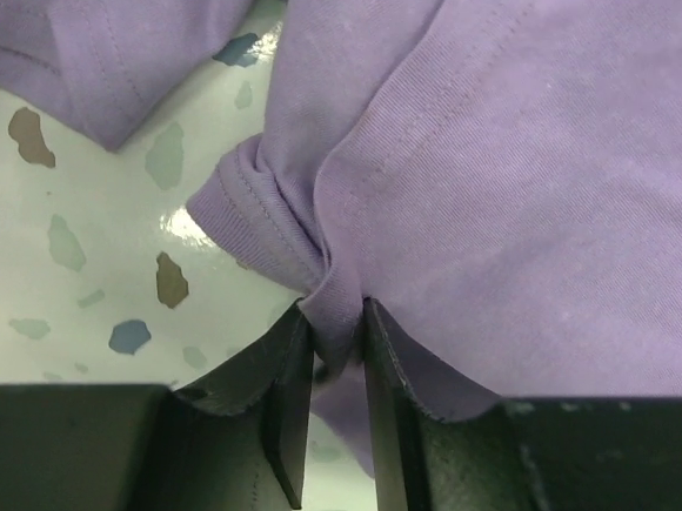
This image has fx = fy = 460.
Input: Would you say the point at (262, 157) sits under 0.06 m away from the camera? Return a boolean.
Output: False
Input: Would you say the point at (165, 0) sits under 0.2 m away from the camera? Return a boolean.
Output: True
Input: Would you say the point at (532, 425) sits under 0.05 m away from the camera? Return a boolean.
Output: True
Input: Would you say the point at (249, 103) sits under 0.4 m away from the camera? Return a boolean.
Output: True
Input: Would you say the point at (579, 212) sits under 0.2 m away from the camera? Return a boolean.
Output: True
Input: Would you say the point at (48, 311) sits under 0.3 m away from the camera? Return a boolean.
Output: True
